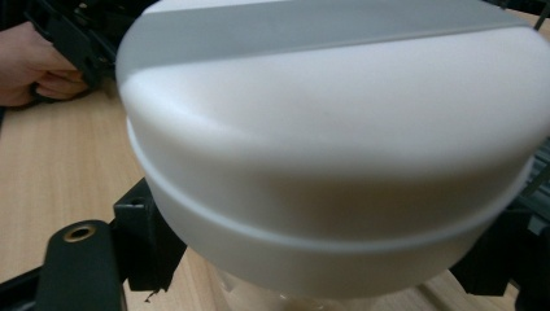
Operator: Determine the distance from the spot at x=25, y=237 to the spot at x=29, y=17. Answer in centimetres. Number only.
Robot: 17.4
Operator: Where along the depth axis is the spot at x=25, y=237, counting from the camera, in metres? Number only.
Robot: 0.186
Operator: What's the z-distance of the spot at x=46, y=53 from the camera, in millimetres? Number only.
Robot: 247
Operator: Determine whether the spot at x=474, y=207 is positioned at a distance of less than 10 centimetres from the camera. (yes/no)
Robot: yes
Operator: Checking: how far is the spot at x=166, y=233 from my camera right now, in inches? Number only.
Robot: 3.0
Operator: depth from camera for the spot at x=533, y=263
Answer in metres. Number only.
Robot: 0.065
